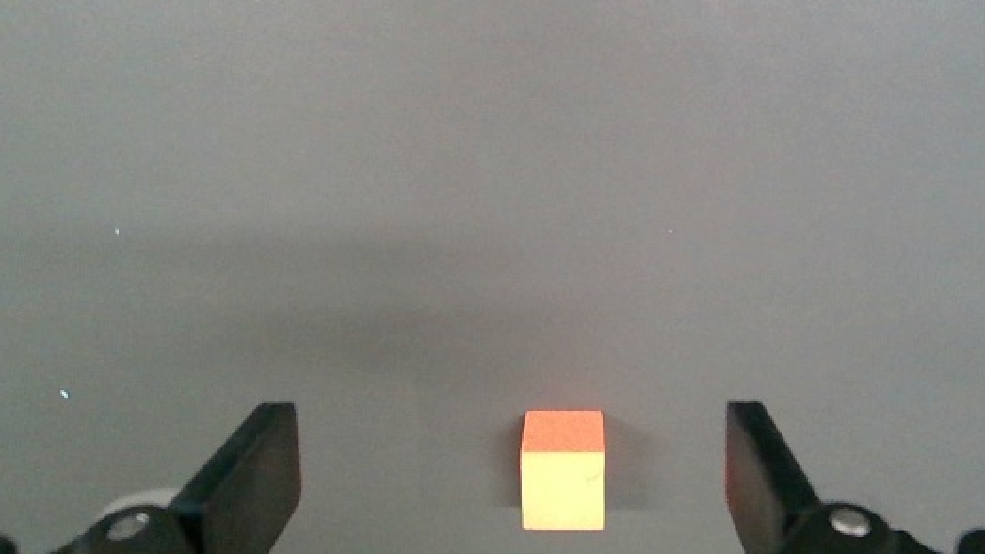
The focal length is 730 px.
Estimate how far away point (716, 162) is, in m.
0.537
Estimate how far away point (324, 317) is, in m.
0.571
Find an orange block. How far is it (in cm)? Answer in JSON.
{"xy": [562, 468], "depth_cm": 52.1}
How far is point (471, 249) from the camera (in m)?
0.556
